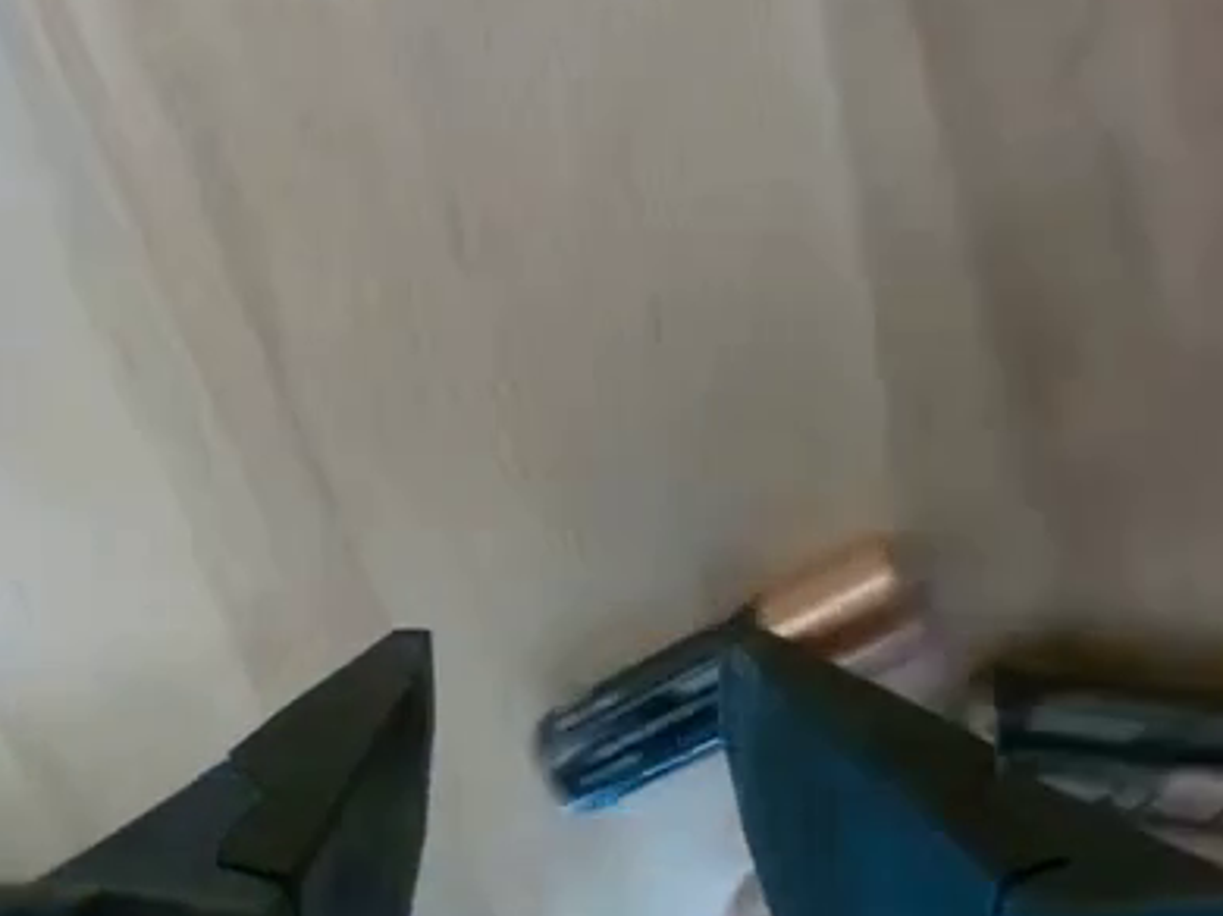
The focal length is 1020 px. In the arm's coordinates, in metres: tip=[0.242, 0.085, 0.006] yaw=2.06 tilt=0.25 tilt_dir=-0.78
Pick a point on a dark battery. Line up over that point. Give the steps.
Dark battery: pixel (594, 751)
Where the gripper would land: (617, 594)
Offset right in the image ≈ -0.001 m
Offset up in the image ≈ -0.020 m
Image right, in the arm's axes = (cos(yaw), sin(yaw)) = (cos(2.06), sin(2.06)) = (-0.470, 0.883)
Image up, in the arm's axes = (-sin(yaw), cos(yaw)) = (-0.883, -0.470)
Move = offset right · image right + offset up · image up = -0.001 · (-0.470, 0.883) + (-0.020) · (-0.883, -0.470) = (0.018, 0.009) m
Target = tip + move = (0.242, 0.085) + (0.018, 0.009) = (0.260, 0.094) m
Length of the move = √(0.018² + 0.009²) = 0.02012 m
Lined up to begin with (within 0.02 m)? 0.02012 ≥ 0.02, so no
